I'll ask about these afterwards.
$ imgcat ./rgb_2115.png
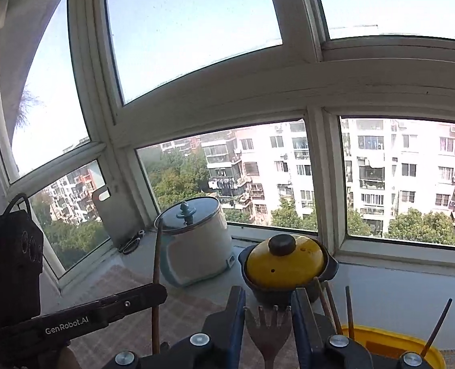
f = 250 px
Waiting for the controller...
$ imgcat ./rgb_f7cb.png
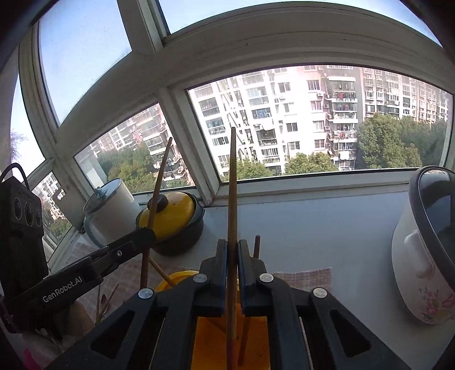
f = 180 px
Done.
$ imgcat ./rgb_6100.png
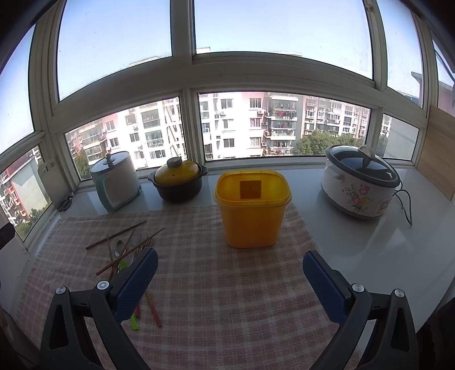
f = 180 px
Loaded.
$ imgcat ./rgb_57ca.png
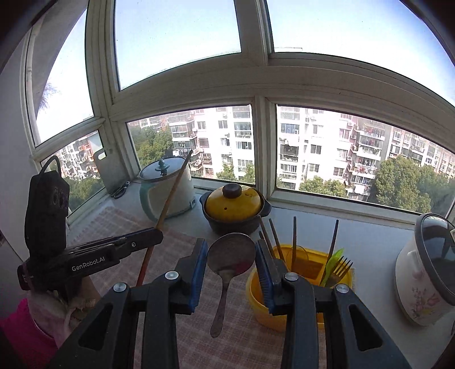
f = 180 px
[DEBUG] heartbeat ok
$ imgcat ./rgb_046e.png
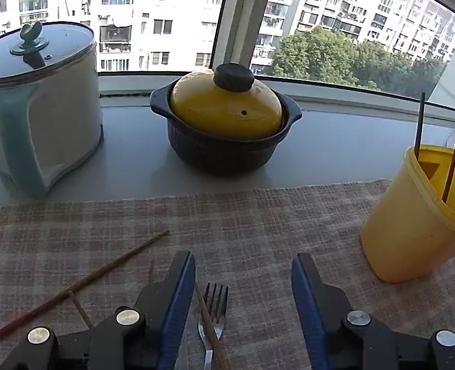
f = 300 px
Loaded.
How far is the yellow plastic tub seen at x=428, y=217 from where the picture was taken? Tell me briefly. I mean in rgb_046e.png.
242 mm from the camera.

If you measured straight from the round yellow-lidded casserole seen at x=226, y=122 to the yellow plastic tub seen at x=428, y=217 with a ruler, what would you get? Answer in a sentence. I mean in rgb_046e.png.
The distance is about 236 mm.

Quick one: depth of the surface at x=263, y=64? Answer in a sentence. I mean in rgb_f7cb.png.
It's 260 mm away.

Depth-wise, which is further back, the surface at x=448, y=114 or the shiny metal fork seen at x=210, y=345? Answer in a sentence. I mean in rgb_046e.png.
The surface at x=448, y=114 is further.

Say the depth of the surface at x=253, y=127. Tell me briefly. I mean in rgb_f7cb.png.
Roughly 387 mm.

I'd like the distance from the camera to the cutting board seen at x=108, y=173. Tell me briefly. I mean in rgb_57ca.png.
Maybe 716 mm.

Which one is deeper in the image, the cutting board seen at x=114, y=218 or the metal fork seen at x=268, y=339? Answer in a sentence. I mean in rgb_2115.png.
The cutting board is further away.

